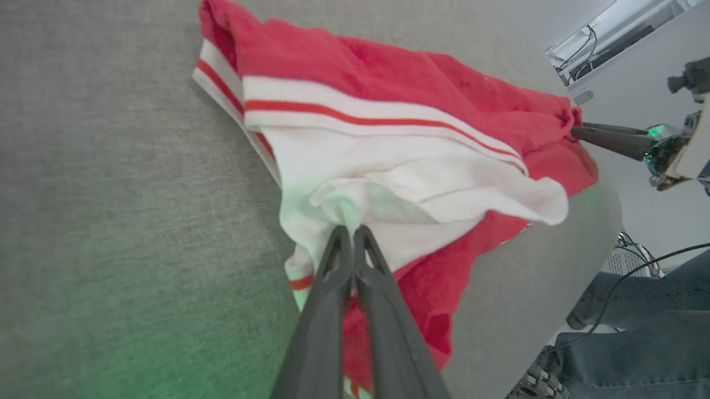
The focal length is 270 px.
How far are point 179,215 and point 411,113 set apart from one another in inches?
5.03

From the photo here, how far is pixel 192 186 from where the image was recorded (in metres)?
0.111

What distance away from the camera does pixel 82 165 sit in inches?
3.82

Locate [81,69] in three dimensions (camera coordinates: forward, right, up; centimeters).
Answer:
(10.8, -11.3, 5.0)

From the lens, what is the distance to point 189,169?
11.3cm

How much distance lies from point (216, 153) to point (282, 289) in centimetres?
6.6

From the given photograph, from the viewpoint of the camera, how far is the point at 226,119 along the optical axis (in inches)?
4.99

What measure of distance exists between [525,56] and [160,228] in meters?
0.445

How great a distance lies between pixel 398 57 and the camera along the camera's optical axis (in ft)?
0.556

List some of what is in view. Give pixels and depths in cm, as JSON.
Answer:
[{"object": "white sleeve", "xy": [399, 182], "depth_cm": 13.2}]

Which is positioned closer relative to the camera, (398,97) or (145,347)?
(145,347)

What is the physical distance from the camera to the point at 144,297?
0.304ft

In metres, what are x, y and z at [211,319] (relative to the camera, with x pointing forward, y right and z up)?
(0.099, -0.053, -0.049)

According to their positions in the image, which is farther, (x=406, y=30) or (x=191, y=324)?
(x=406, y=30)

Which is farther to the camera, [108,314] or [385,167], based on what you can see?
[385,167]

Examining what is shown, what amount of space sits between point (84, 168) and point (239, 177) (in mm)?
54

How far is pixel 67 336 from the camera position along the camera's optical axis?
0.081 m

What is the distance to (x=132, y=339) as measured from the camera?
0.088 metres
